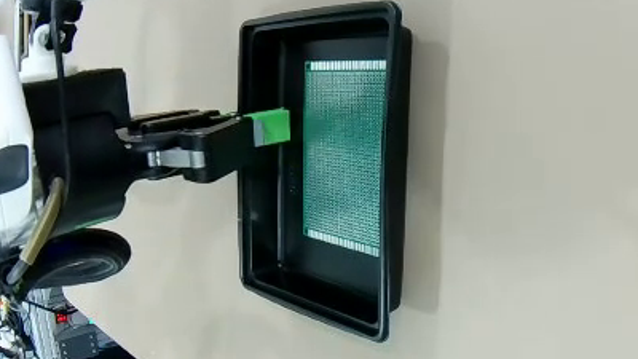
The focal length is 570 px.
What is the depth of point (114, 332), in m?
0.707
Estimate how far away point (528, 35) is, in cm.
26.2
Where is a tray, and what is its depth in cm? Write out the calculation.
Pixel: (321, 292)
Edge pixels: (314, 314), (327, 8)
Span in pixels = √((327 − 314)² + (314 − 8)²) = 306 px
Real span ≈ 18.9 cm
Depth = focal length × real span / span in pixels = 570 × 18.9 / 306 = 35.2 cm
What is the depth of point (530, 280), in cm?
28.9
